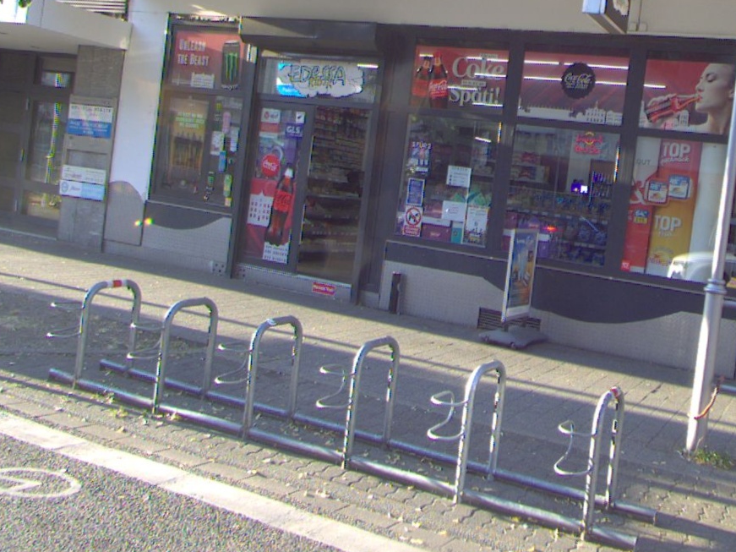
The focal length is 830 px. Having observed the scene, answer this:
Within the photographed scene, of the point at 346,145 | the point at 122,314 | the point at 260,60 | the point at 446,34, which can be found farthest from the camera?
the point at 346,145

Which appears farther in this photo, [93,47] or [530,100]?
[93,47]

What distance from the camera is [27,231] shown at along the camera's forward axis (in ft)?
44.7

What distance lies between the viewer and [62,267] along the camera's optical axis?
10.9 metres

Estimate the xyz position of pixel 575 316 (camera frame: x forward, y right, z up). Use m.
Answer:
(8.72, 2.21, -0.42)

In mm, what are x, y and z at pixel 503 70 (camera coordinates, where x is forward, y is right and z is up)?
(9101, 1506, 2211)

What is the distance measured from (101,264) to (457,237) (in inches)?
191

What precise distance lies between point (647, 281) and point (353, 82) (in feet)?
14.0

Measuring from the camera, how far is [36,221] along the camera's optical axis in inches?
570

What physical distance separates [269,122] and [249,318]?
310 cm

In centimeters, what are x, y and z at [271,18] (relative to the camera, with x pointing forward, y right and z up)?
(1079, -121, 317)

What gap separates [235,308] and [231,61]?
3.63m

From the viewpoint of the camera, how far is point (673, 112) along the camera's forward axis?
26.5 feet

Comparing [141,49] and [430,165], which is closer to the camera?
[430,165]

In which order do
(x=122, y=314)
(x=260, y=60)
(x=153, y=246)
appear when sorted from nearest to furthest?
1. (x=122, y=314)
2. (x=260, y=60)
3. (x=153, y=246)

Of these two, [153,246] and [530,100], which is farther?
[153,246]

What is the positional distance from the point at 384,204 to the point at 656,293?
338cm

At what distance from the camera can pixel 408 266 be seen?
9829mm

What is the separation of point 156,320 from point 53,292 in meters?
1.56

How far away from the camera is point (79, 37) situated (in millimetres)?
11406

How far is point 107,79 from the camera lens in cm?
1223

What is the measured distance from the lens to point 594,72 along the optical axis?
8.48 metres

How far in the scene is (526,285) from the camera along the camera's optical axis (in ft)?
28.8
